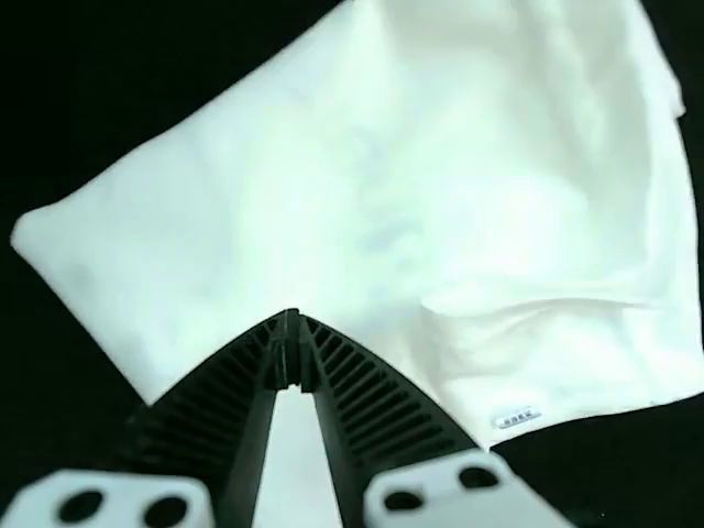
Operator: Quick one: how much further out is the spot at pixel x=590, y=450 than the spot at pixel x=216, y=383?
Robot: 98 mm
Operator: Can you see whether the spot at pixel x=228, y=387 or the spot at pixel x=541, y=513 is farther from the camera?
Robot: the spot at pixel x=228, y=387
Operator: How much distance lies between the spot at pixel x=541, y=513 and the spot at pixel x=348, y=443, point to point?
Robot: 32 mm
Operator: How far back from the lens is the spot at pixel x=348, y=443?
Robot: 89 mm
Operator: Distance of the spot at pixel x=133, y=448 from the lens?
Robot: 85 mm
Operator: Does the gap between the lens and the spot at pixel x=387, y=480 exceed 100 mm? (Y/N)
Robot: N
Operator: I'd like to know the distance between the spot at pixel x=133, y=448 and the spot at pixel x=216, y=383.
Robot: 19 mm
